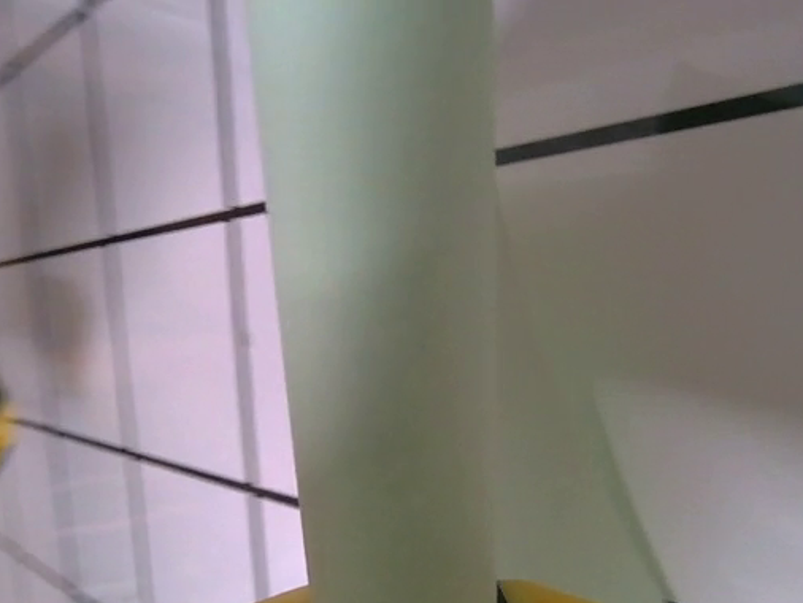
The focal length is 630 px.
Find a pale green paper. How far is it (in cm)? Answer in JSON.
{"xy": [375, 86], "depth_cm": 4.6}
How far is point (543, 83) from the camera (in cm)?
13.6
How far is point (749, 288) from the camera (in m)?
0.115
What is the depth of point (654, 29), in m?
0.120
